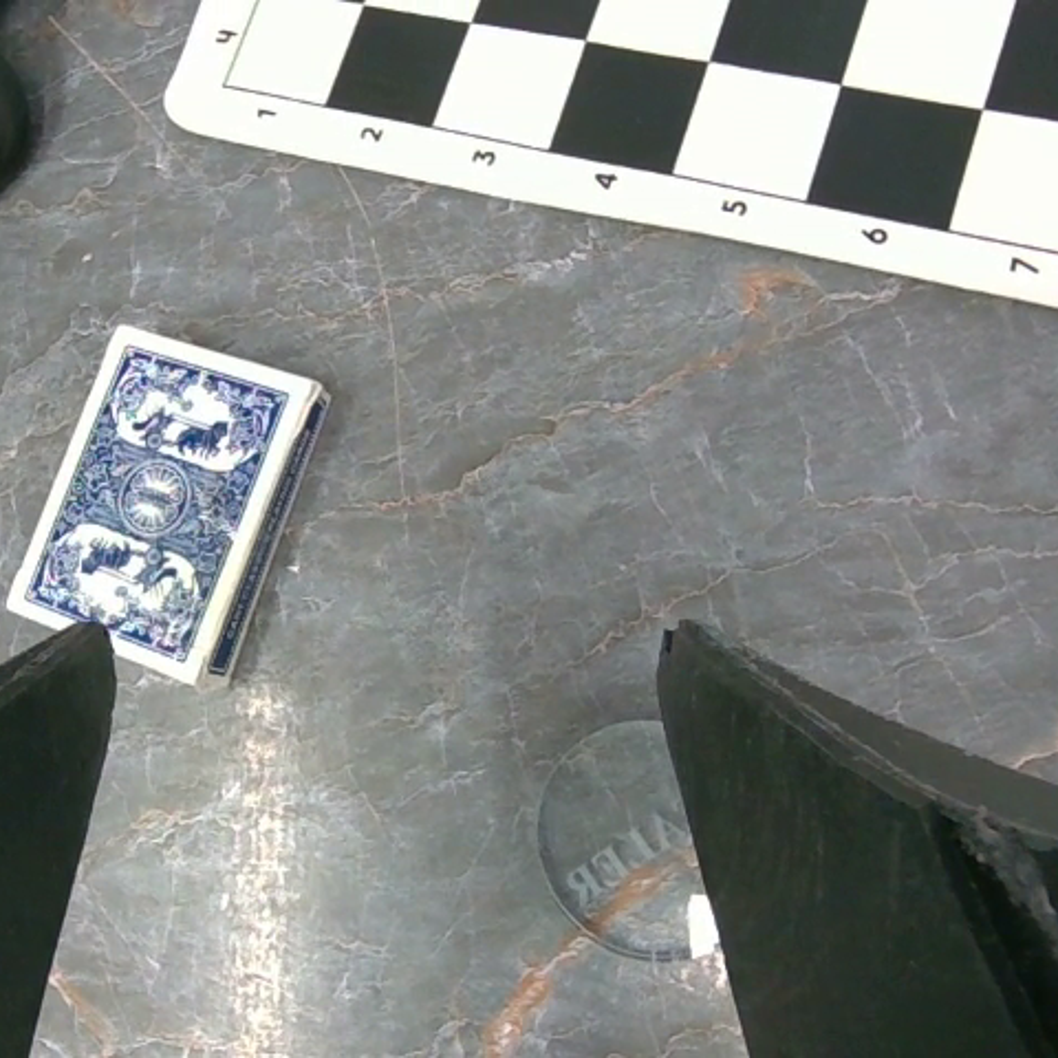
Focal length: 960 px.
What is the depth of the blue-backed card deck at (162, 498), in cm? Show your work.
Real size ~ 6.7 cm
Opposite edges: (65, 460), (274, 542)
Size in the image = sqrt((274 - 65)**2 + (542 - 460)**2) = 225 px
Depth = focal length * real size / size in the image = 960 * 6.7 / 225 = 28.6 cm
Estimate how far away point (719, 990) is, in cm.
22.9
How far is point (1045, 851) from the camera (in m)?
0.06
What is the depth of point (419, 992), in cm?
24.4
